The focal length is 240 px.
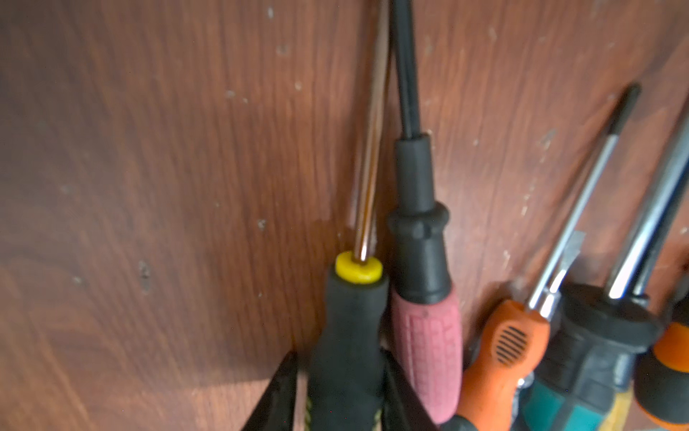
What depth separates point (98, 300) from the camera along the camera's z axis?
7.6 cm

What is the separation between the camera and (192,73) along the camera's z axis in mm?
58

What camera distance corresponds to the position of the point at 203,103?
6.1cm

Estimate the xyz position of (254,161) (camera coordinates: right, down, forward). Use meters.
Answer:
(-0.024, -0.015, 0.067)

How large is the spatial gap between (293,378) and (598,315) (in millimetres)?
108

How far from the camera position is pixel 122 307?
78mm

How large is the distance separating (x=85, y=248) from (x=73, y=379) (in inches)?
2.12

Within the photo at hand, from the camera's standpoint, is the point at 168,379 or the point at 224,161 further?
the point at 168,379

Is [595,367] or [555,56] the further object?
[595,367]

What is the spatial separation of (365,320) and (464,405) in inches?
2.65

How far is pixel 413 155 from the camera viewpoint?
62 mm

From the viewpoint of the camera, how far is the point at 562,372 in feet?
0.308

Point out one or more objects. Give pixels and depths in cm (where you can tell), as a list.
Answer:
- pink-handled screwdriver [429,336]: 7.2 cm
- black-handled screwdriver [350,328]

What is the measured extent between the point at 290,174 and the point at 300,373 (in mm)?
77

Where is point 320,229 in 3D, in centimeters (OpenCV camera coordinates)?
(-0.6, 0.3, 7.7)

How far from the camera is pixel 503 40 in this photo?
0.209 ft

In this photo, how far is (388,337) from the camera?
92 millimetres
